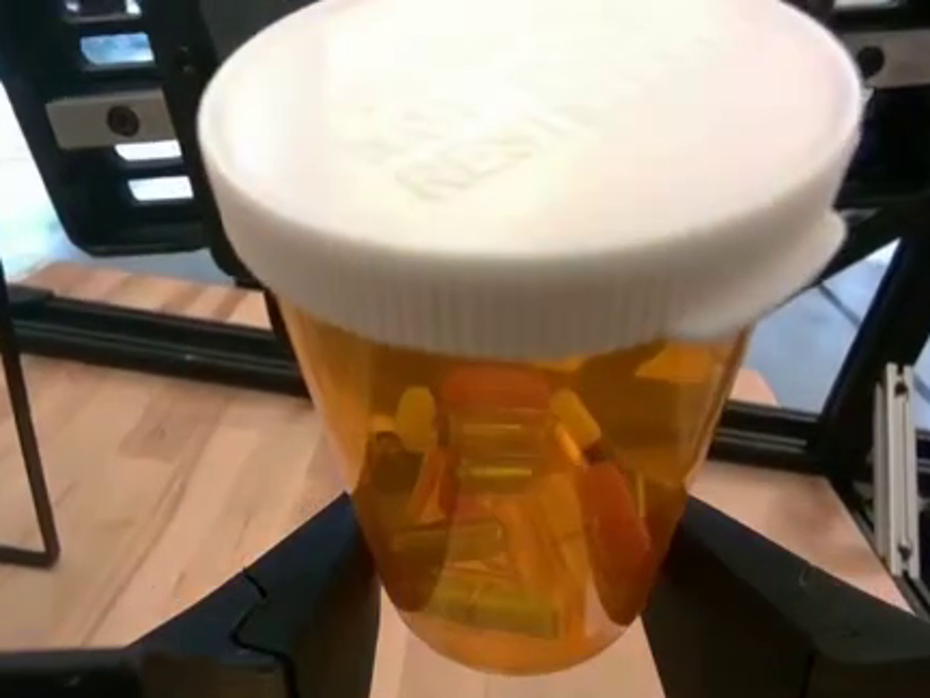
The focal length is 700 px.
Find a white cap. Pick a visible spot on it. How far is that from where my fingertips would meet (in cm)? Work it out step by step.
Where the fingertips would meet: at (500, 515), depth ≈ 11.0 cm
White cap: at (526, 175), depth ≈ 4.6 cm
Forward = object depth − fingertip depth = 4.6 − 11.0 = -6.4 cm
Right of the fingertips ≈ -0.4 cm
Down from the fingertips ≈ -3.4 cm
Distance = √(forward² + right² + down²) = √((-6.4)² + (-0.4)² + (-3.4)²) = 7.3 cm
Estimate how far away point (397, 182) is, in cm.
4.7
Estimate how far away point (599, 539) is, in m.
0.070
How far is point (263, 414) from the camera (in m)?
0.541
